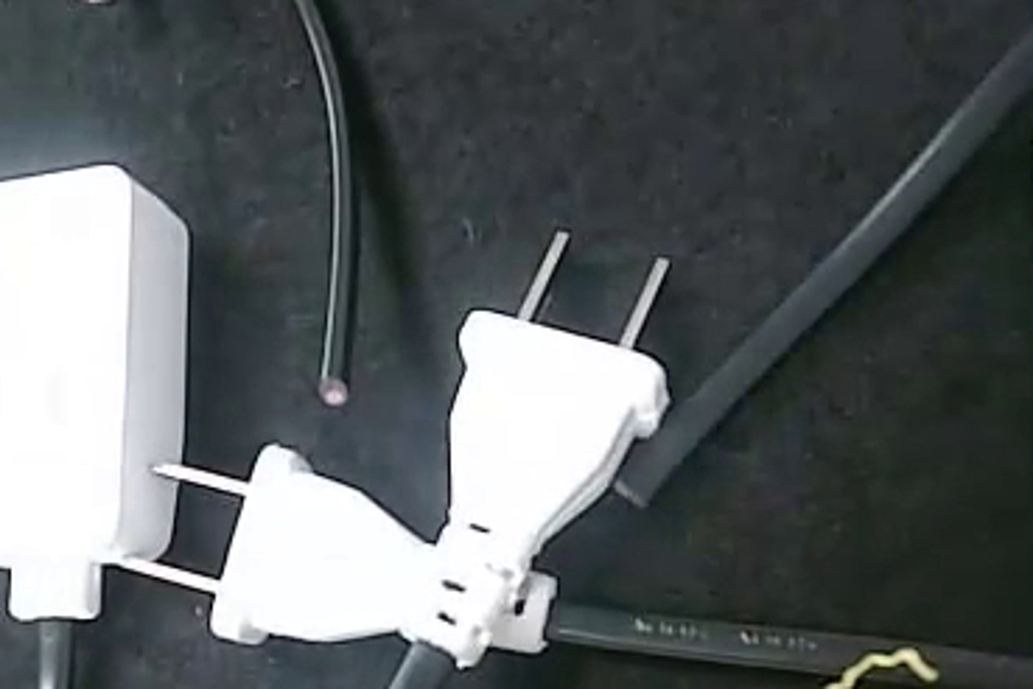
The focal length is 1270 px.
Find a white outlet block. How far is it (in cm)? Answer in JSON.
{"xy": [60, 373], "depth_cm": 15.9}
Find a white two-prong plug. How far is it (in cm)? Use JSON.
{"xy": [331, 550], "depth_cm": 14.4}
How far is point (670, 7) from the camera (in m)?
0.16
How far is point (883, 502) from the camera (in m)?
0.14
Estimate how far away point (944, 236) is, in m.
0.15
